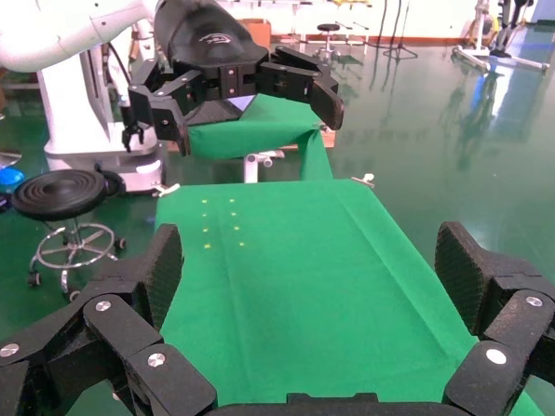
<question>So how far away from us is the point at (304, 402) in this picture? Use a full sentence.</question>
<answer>Measured from the camera, the point at (304, 402) is 7.0cm away.</answer>
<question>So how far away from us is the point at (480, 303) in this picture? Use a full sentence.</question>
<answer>Measured from the camera, the point at (480, 303) is 11.6cm away.</answer>
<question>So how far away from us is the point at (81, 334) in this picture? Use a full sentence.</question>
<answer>Measured from the camera, the point at (81, 334) is 9.8cm away.</answer>
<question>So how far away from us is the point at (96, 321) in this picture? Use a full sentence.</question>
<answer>Measured from the camera, the point at (96, 321) is 9.5cm away.</answer>
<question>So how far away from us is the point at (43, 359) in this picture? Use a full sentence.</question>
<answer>Measured from the camera, the point at (43, 359) is 8.8cm away.</answer>
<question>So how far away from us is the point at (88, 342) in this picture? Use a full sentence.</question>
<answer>Measured from the camera, the point at (88, 342) is 9.5cm away.</answer>
